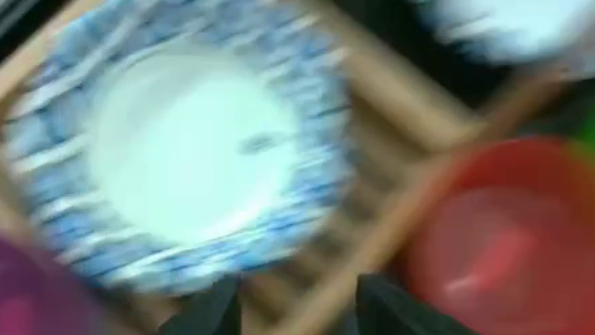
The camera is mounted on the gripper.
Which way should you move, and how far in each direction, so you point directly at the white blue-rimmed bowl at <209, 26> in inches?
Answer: 1.6 inches left / 2.8 inches up
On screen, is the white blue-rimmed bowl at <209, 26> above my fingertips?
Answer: yes
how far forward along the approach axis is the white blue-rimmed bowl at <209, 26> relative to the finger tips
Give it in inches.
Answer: 7.2 inches
